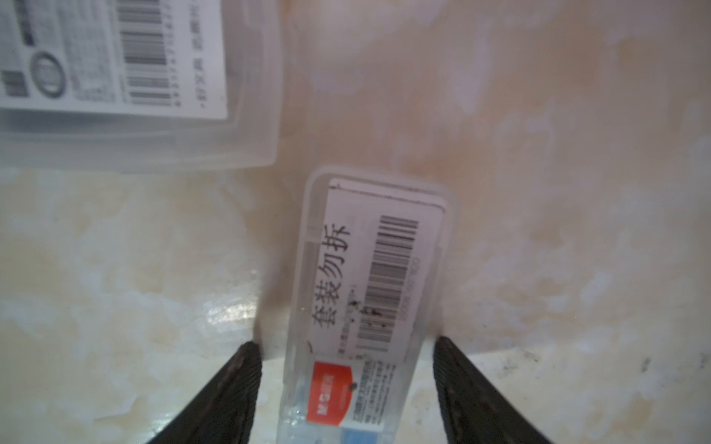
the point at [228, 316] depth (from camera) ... 9.6cm
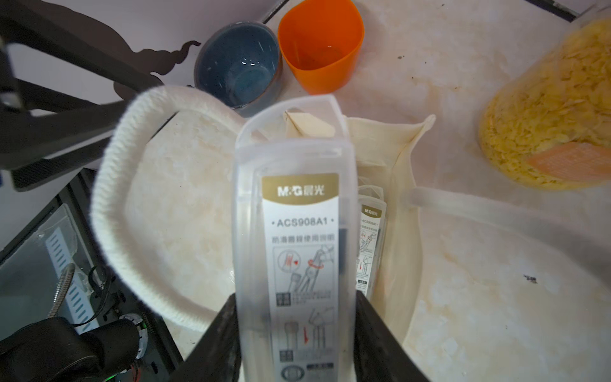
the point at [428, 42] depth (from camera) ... 33.9cm
